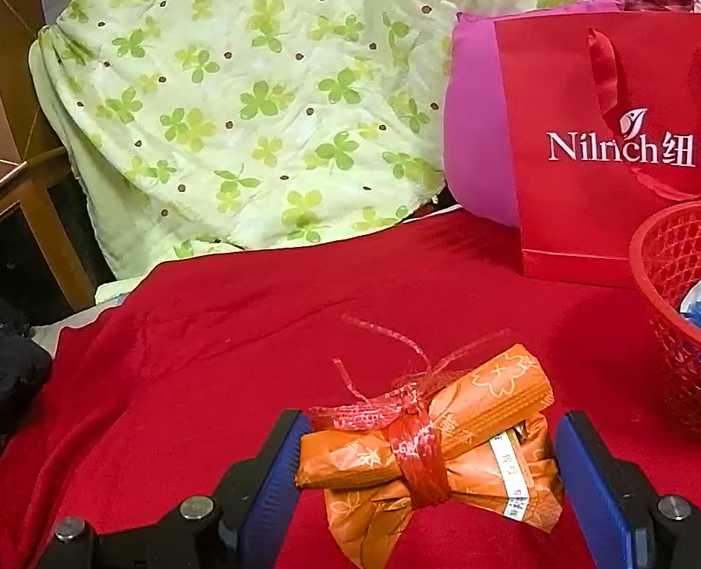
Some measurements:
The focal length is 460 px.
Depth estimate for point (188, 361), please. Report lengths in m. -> 0.693 meters
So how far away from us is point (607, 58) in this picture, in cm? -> 36.4 centimeters
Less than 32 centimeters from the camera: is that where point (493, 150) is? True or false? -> false
